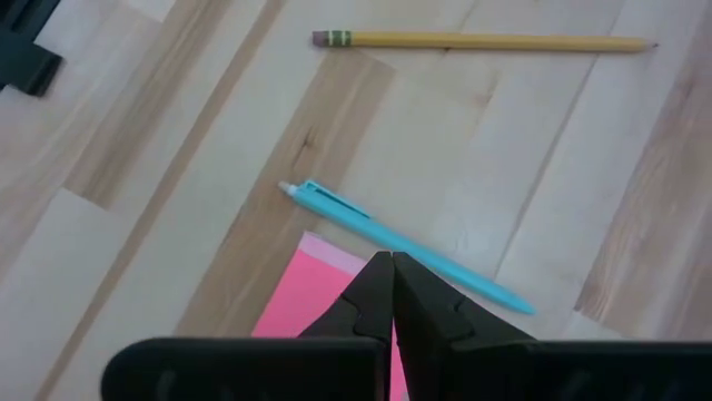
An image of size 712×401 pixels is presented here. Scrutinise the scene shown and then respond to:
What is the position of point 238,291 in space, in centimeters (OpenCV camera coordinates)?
(-6.1, 4.5, 18.3)

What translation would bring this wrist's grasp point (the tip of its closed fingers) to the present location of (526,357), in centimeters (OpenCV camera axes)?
(0.7, -0.3, -7.2)

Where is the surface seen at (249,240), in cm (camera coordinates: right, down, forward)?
(-5.6, 1.9, 18.6)

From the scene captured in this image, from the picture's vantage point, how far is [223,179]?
0.189m

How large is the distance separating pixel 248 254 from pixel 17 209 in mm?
121

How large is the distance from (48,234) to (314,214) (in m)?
0.136

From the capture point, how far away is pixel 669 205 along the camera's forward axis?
0.194 metres

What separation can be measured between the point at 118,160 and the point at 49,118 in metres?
0.044

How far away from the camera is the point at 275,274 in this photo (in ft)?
0.605

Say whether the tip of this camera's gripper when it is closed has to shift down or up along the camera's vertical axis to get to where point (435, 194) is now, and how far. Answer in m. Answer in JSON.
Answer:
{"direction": "up", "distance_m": 0.023}

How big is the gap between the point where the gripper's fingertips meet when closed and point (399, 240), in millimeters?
76

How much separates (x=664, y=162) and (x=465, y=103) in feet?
0.376

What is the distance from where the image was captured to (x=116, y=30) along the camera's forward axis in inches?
7.66

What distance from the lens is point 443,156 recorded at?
193mm

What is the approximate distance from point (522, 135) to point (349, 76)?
9.9 centimetres

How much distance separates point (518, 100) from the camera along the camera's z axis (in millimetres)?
197

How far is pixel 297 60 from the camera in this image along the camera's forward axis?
0.196 metres

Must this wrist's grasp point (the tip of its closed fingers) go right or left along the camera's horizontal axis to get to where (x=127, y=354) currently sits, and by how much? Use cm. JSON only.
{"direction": "left", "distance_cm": 3.4}

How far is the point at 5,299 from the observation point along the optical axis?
180 millimetres

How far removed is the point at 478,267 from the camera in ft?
0.617

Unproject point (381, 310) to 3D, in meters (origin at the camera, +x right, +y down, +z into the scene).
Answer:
(0.004, 0.020, 0.069)

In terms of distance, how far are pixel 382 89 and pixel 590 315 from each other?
162 millimetres
